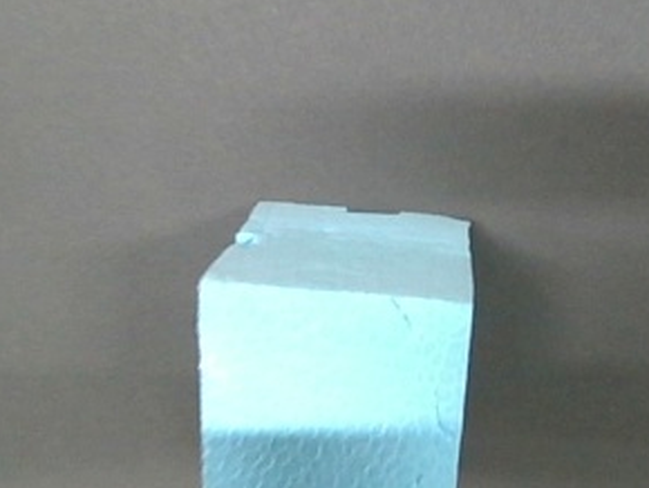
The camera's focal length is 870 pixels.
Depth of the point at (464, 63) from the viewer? 224 millimeters
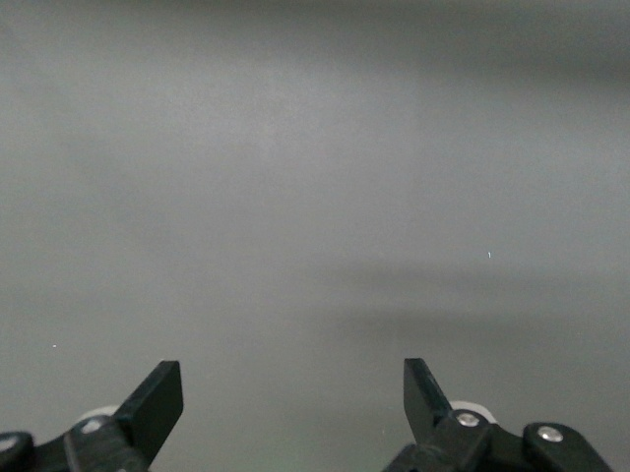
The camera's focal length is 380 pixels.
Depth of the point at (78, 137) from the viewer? 576 millimeters
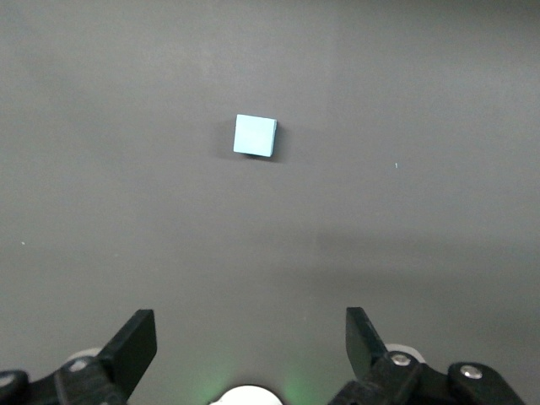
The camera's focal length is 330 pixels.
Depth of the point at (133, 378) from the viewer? 126 millimeters
